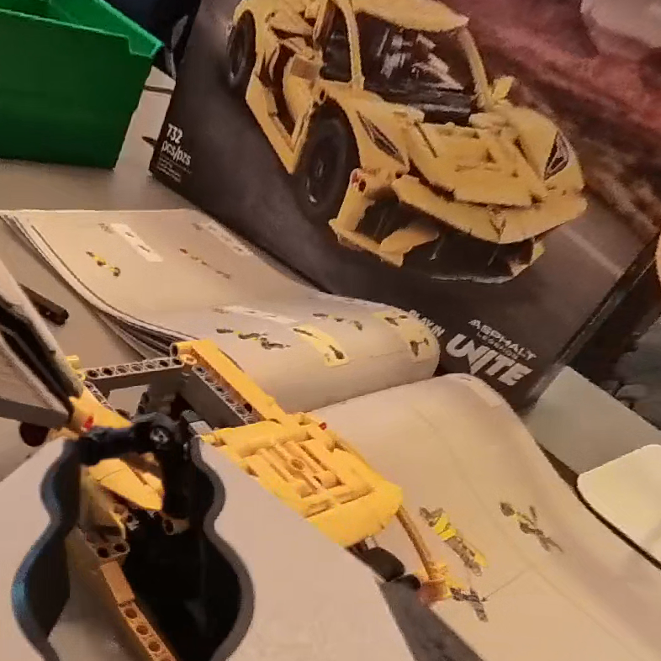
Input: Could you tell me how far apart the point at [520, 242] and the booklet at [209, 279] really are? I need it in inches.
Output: 8.0
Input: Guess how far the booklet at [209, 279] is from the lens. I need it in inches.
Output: 20.3
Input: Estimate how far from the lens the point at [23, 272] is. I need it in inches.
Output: 16.6
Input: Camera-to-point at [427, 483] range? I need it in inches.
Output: 14.6
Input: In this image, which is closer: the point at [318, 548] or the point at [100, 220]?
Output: point at [318, 548]
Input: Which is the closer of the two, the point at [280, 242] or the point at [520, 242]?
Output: point at [520, 242]
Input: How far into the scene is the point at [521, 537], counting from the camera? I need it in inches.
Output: 15.5
